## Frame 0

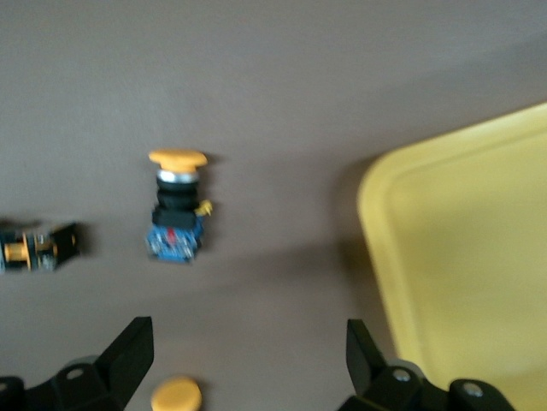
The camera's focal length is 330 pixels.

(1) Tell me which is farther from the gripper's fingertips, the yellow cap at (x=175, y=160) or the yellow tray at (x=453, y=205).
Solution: The yellow tray.
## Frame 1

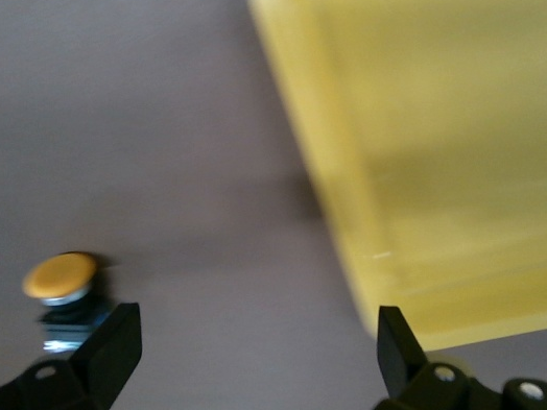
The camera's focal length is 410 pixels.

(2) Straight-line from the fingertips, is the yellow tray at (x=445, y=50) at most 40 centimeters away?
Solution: Yes.
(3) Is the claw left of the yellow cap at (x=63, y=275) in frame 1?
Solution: No.
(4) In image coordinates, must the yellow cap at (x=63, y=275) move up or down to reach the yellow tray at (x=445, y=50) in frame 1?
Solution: Up.
